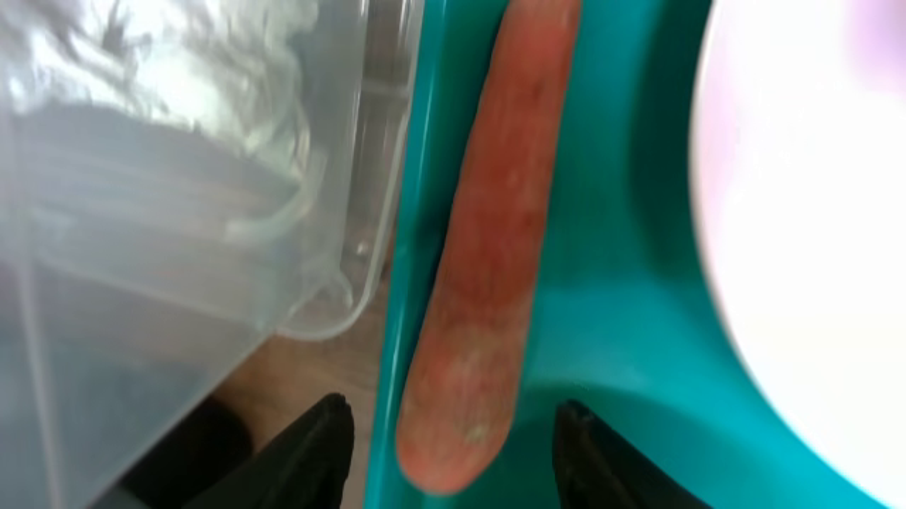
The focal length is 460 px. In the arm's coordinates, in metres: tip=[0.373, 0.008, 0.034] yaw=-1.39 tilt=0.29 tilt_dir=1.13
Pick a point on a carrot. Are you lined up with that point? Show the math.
Carrot: at (457, 409)
Going straight down, the gripper lands at: (460, 390)
Gap right in the picture ≈ 0.000 m
Gap up in the picture ≈ -0.004 m
Picture right, in the arm's axes = (cos(yaw), sin(yaw)) = (cos(-1.39), sin(-1.39)) = (0.180, -0.984)
Picture up, in the arm's axes = (-sin(yaw), cos(yaw)) = (0.984, 0.180)
Move = gap right · picture right + gap up · picture up = 0.000 · (0.180, -0.984) + (-0.004) · (0.984, 0.180) = (-0.004, -0.001) m
Goal = tip + move = (0.373, 0.008) + (-0.004, -0.001) = (0.369, 0.007) m
Length of the move = √((-0.004)² + (-0.001)²) = 0.004 m
Lined up (within 0.02 m)? 0.004 < 0.02, so yes
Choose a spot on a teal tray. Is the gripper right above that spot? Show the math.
Teal tray: at (630, 352)
Going straight down, the gripper lands at: (460, 390)
Gap right in the picture ≈ 0.041 m
Gap up in the picture ≈ 0.001 m
Picture right, in the arm's axes = (cos(yaw), sin(yaw)) = (cos(-1.39), sin(-1.39)) = (0.180, -0.984)
Picture up, in the arm's axes = (-sin(yaw), cos(yaw)) = (0.984, 0.180)
Move = gap right · picture right + gap up · picture up = 0.041 · (0.180, -0.984) + 0.001 · (0.984, 0.180) = (0.008, -0.040) m
Goal = tip + move = (0.373, 0.008) + (0.008, -0.040) = (0.381, -0.032) m
Length of the move = √(0.008² + (-0.040)²) = 0.041 m
Lined up (within 0.02 m)? 0.041 ≥ 0.02, so no
